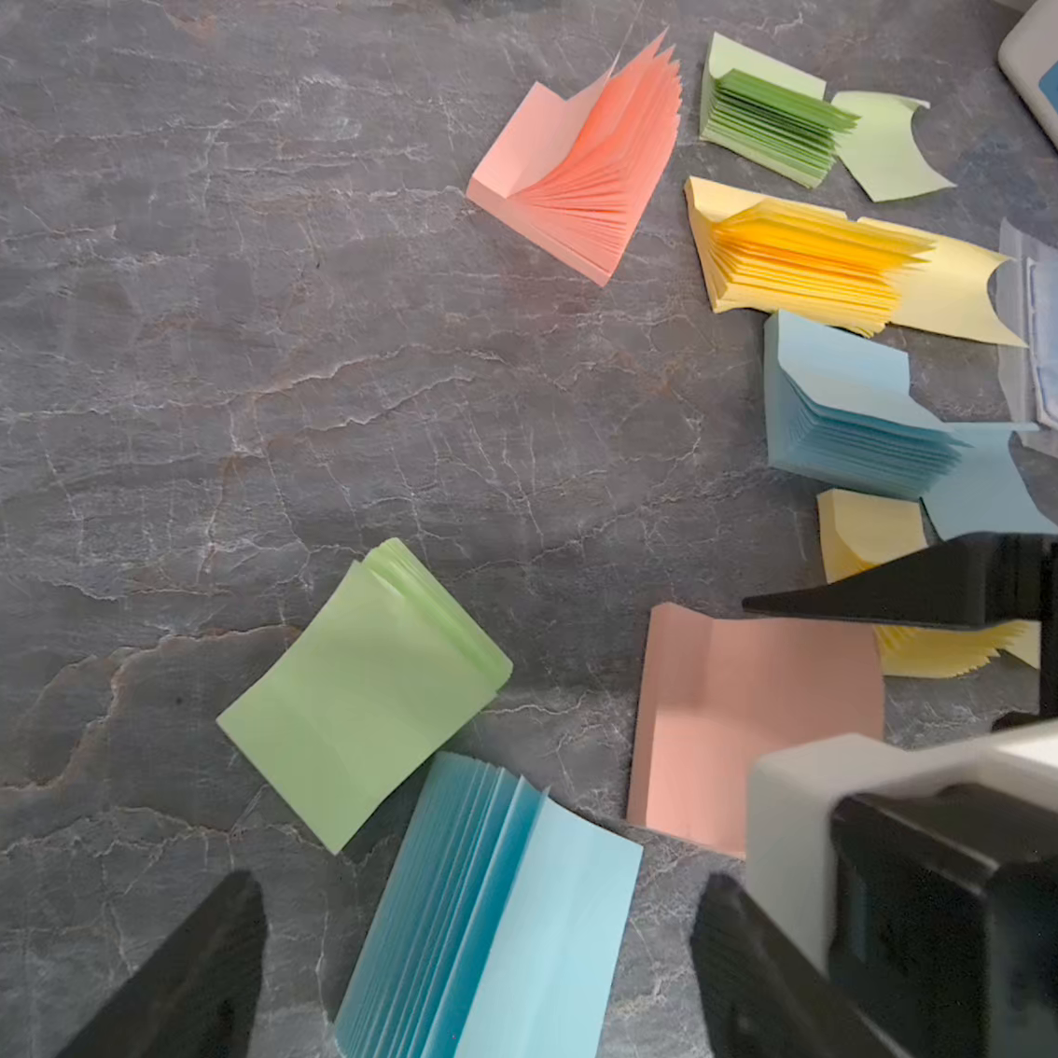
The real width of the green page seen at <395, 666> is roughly 5.0 centimeters.
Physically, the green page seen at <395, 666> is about 7.4 centimeters in length.
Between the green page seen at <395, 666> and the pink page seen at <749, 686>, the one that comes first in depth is the green page.
